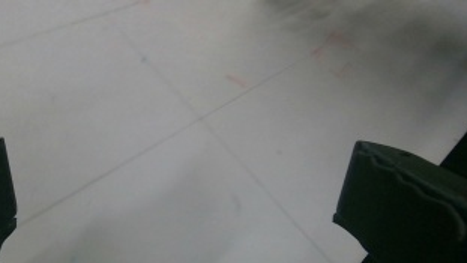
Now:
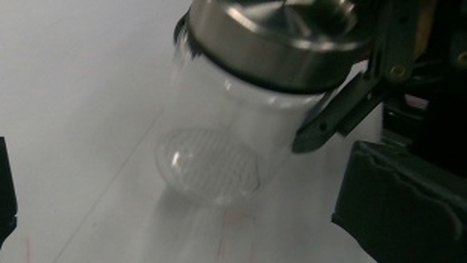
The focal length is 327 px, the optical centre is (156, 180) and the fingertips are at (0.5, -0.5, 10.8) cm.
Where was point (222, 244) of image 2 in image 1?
[321, 50]
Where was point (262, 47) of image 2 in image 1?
out of view
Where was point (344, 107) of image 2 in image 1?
out of view
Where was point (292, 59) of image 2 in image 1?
out of view
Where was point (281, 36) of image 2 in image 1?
out of view
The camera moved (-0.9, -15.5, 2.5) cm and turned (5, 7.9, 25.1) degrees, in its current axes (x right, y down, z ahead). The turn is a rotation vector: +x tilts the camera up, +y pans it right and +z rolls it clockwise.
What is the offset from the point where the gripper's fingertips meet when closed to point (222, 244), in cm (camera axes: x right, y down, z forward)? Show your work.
In image 1: (321, 50)
Lens distortion: small
Without the rotation = (321, 50) rotated by (-5, -7.9, -25.1) degrees = (207, 43)
Shift in y = 43 - 244 = -201 px
Pixels from centre = 43 - 180 = -137 px
Depth = (focal length * move down - pixels from centre * move ahead) / shift = (327 * (-15.5) - (-137) * 2.5) / (-201) = (-5068.5 - (-342.5)) / (-201) = -4726 / (-201) = 23.5 cm
Right of the camera = (x - centre x) * depth / focal length = (222 - 156) * 23.5 / 327 = 4.7 cm
Down from the camera = (y - centre y) * depth / focal length = (244 - 180) * 23.5 / 327 = 4.6 cm
Offset = (right, down, depth) - fingertips = (4.7, 4.6, 23.5) - (0.5, -0.5, 10.8) = (4.2, 5.1, 12.7) cm
Would closing now pinch that exact spot? no
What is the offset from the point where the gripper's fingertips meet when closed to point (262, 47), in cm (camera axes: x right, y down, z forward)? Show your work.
In image 1: out of view, so can't triangulate
Estimated depth ≈ 12.9 cm
Right of the camera = (x - centre x) * depth / focal length = (262 - 156) * 12.9 / 327 = 4.2 cm
Down from the camera = (y - centre y) * depth / focal length = (47 - 180) * 12.9 / 327 = -5.2 cm
Offset = (right, down, depth) - fingertips = (4.2, -5.2, 12.9) - (0.5, -0.5, 10.8) = (3.7, -4.7, 2.1) cm
Would closing now pinch that exact spot? no
